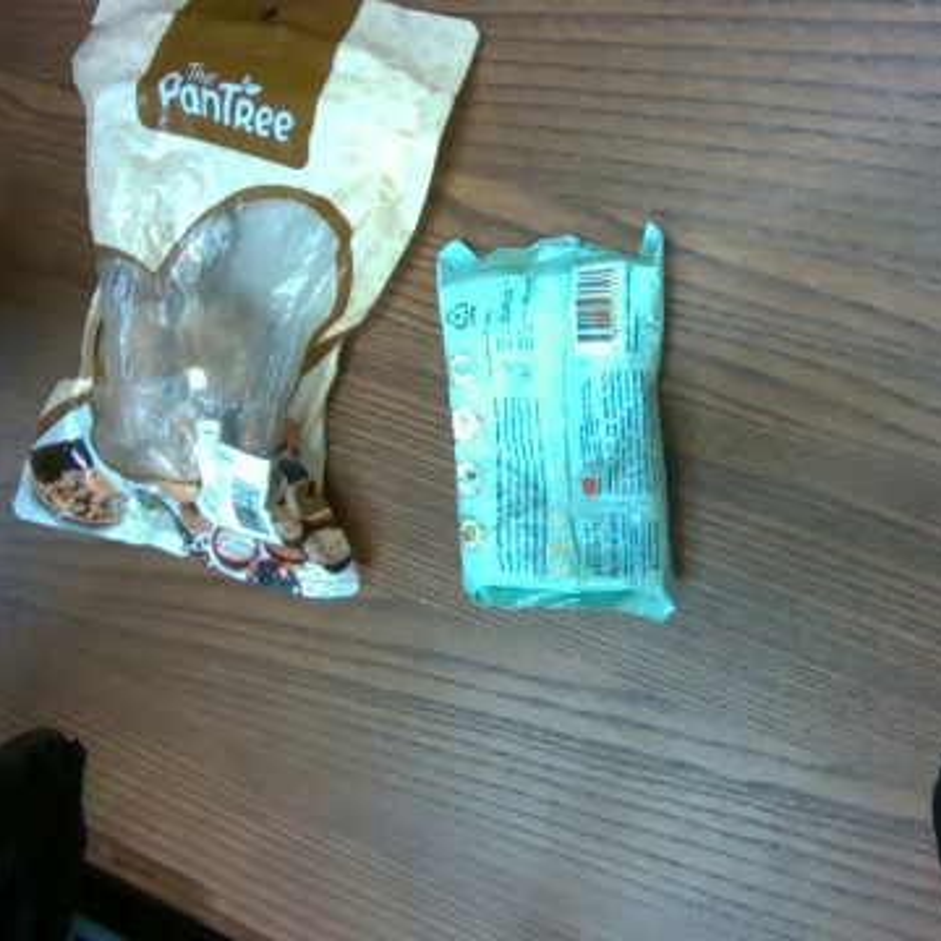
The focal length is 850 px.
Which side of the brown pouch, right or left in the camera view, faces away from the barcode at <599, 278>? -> Left
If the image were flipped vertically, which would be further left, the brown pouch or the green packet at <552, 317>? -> The brown pouch
